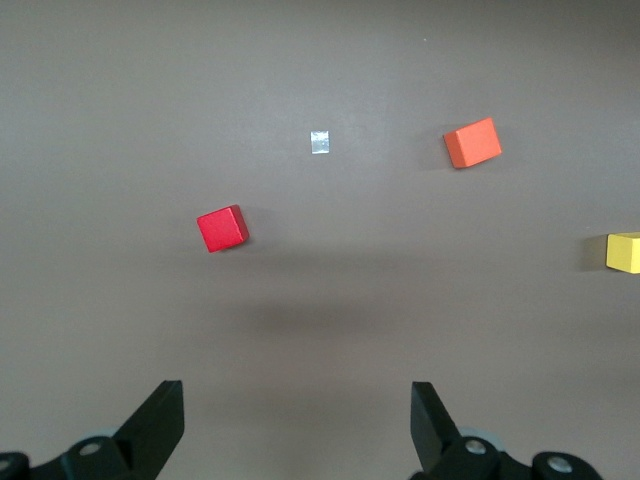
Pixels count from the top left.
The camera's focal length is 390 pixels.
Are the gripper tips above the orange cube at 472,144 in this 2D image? No.
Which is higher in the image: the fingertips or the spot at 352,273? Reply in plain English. In the image, the spot at 352,273 appears higher than the fingertips.
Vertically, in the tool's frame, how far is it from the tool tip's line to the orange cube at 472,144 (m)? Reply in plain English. In the eye-in-hand camera, the up/down gap between the gripper's aim and the orange cube at 472,144 is 0.161 m up.
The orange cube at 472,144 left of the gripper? No.
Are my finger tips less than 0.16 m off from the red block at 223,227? No.
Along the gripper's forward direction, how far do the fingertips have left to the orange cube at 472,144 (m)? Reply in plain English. Measured along the approach axis, the fingertips are short of the orange cube at 472,144 by 0.348 m.
